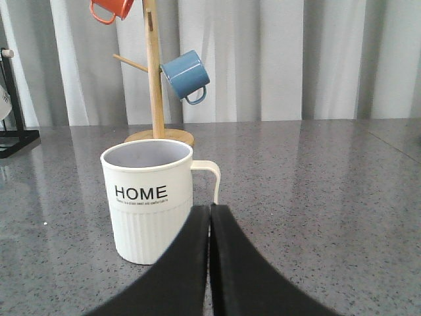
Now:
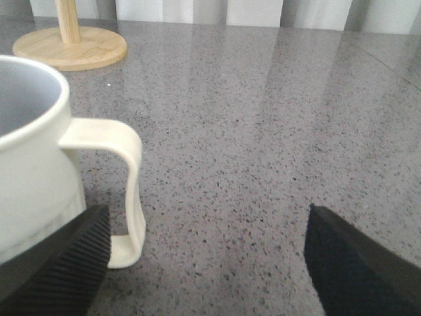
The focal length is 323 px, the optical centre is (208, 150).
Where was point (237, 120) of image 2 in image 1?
[270, 177]
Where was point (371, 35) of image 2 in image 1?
[375, 120]
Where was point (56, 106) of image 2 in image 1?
[189, 154]
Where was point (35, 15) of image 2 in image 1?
[129, 124]
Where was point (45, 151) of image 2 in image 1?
[187, 169]
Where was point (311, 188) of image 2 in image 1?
[317, 210]
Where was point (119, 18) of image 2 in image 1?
[185, 122]
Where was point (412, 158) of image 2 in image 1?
[389, 195]
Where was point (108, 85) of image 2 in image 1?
hidden
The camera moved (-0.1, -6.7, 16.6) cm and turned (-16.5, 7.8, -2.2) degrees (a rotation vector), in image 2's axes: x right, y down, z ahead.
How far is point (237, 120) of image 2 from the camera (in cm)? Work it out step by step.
In image 1: (270, 177)
Lens distortion: small
With the camera's turn undone = (270, 177) rotated by (16.5, -7.8, 2.2) degrees = (226, 85)
Shift in y = 85 − 120 = -35 px
Pixels from centre = 85 − 150 = -65 px
Depth = (focal length × move down − pixels from centre × move ahead) ÷ shift = (323 × (-6.7) − (-65) × 16.6) ÷ (-35) = (-2164.1 − (-1079)) ÷ (-35) = -1085.1 ÷ (-35) = 31.0 cm
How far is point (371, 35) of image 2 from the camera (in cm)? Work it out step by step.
In image 1: (375, 120)
Lens distortion: small
With the camera's turn undone = (375, 120) rotated by (16.5, -7.8, 2.2) degrees = (334, 32)
Shift in x = 334 − 371 = -37 px
Pixels from centre = 334 − 208 = 126 px
Depth = (focal length × move right − pixels from centre × move ahead) ÷ shift = (323 × (-0.1) − 126 × 16.6) ÷ (-37) = (-32.3 − 2091.6) ÷ (-37) = -2123.9 ÷ (-37) = 57.4 cm
